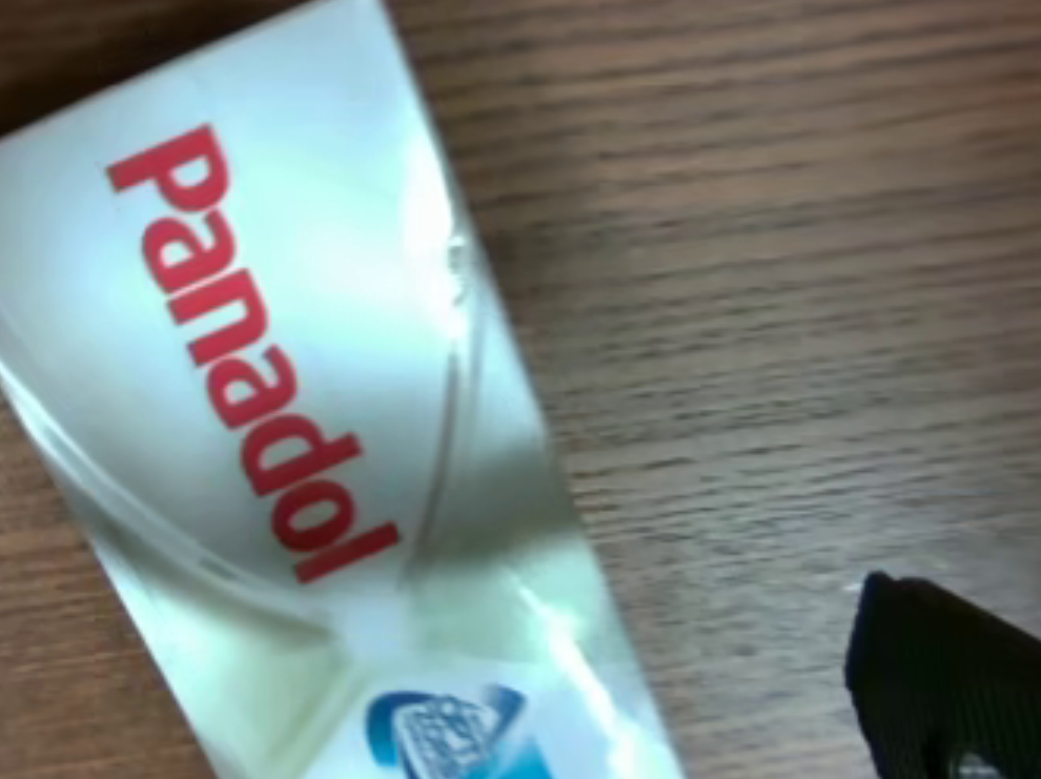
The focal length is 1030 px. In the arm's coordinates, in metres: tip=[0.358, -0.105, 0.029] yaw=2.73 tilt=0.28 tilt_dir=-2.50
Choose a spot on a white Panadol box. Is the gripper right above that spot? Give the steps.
White Panadol box: pixel (203, 247)
Where the gripper would land: (370, 561)
Offset right in the image ≈ -0.016 m
Offset up in the image ≈ 0.034 m
Image right, in the arm's axes = (cos(yaw), sin(yaw)) = (cos(2.73), sin(2.73)) = (-0.916, 0.400)
Image up, in the arm's axes = (-sin(yaw), cos(yaw)) = (-0.400, -0.916)
Move = offset right · image right + offset up · image up = -0.016 · (-0.916, 0.400) + 0.034 · (-0.400, -0.916) = (0.001, -0.038) m
Target = tip + move = (0.358, -0.105) + (0.001, -0.038) = (0.359, -0.143) m
Distance to move = √(0.001² + (-0.038)²) = 0.038 m
Lined up (within 0.02 m)? 0.038 ≥ 0.02, so no
